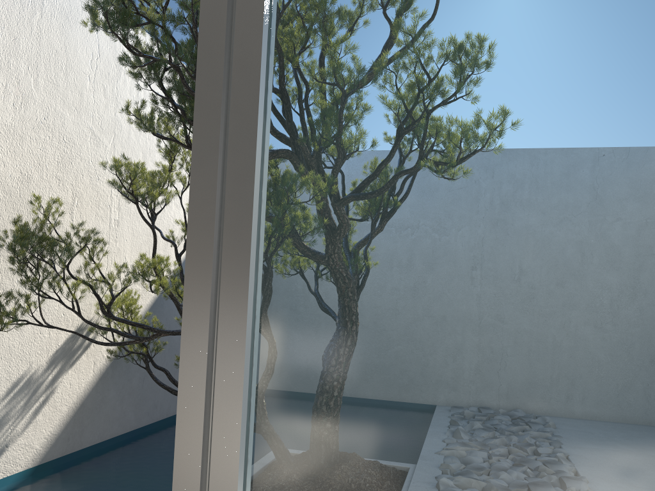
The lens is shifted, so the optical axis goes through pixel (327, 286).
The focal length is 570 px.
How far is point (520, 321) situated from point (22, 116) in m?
3.47

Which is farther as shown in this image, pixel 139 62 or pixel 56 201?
pixel 56 201

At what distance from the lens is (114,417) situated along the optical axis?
13.3 feet

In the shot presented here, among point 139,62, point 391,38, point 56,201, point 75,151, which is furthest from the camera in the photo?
point 75,151

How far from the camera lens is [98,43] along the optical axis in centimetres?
372

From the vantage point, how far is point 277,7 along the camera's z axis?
0.35 meters

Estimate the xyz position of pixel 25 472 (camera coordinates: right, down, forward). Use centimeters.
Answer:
(-174, 107, 326)

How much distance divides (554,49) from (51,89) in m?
3.64

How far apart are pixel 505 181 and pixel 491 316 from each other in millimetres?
75

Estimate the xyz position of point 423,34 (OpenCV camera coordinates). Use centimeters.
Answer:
(6, -14, 32)

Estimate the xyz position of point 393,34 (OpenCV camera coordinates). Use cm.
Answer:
(4, -15, 33)

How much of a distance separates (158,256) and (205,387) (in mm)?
2774

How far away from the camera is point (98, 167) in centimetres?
377

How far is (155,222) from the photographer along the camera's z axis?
4.48m

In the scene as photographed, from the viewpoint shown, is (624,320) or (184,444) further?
(184,444)

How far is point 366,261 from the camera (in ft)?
1.08

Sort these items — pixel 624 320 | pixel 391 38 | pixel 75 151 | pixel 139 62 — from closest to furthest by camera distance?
pixel 624 320
pixel 391 38
pixel 139 62
pixel 75 151

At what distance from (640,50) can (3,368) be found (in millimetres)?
3431

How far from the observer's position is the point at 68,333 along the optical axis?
3.57 m

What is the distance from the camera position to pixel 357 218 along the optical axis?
33cm

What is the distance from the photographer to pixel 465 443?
0.31m

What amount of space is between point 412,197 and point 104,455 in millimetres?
3974

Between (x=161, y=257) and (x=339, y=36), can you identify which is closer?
(x=339, y=36)
